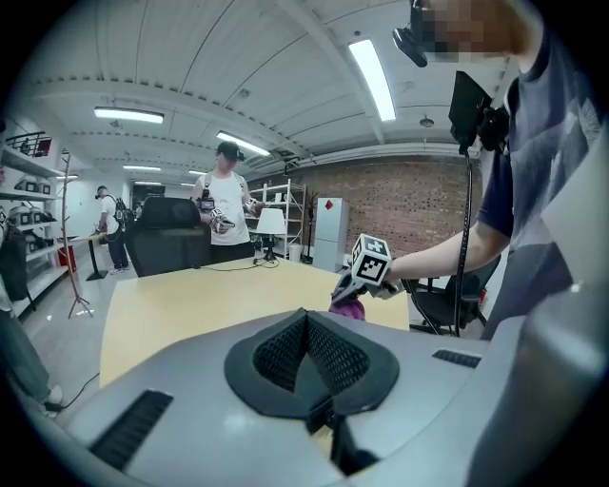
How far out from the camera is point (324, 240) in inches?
112.61

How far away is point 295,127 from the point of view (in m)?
2.46

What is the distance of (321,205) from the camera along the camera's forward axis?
2846mm

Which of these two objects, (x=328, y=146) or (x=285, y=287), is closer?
(x=285, y=287)

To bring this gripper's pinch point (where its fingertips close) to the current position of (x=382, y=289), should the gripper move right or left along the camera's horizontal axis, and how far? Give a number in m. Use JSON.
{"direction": "right", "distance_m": 0.167}

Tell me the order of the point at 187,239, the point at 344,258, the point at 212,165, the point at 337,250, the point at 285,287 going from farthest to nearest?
1. the point at 212,165
2. the point at 344,258
3. the point at 337,250
4. the point at 187,239
5. the point at 285,287

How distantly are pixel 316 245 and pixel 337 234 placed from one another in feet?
1.72

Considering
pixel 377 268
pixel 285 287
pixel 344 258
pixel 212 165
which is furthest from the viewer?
pixel 212 165

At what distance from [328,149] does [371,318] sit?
3913 mm

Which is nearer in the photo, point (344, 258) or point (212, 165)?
point (344, 258)

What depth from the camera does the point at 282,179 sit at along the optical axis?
13.599 ft

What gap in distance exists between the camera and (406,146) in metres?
1.99

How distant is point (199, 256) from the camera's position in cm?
76.8

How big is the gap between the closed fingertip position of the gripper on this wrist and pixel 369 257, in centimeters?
20.0

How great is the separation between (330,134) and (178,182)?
18.411ft

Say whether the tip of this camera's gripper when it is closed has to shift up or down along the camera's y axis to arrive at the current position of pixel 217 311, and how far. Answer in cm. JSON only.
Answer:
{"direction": "down", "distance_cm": 17.2}

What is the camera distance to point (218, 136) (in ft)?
6.68

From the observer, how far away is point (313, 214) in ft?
11.87

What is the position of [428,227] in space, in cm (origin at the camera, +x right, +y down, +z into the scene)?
(231.8, -26.9, 219.1)

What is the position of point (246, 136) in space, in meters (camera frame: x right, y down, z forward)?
(-1.281, -2.350, 2.634)

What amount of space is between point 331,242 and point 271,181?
300.2 centimetres

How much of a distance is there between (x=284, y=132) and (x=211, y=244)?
2.95 metres

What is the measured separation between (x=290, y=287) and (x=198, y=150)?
4542 millimetres

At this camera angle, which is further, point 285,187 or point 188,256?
point 285,187

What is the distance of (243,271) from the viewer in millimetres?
752

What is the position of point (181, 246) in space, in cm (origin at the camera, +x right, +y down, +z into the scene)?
(-70.6, 2.7, 67.3)

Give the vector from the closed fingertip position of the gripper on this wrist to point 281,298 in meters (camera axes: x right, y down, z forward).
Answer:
(-0.100, 0.165, 0.423)
